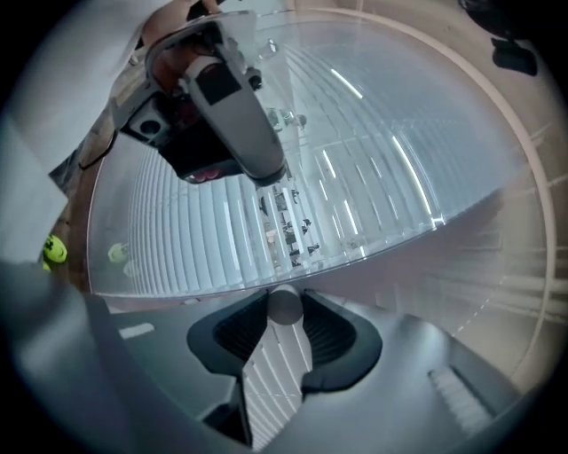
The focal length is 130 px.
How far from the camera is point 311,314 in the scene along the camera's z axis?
9.0 centimetres

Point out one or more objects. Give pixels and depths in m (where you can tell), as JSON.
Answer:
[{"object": "grey blind wand", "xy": [284, 306], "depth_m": 0.107}, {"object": "yellow-green ball", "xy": [56, 251]}]
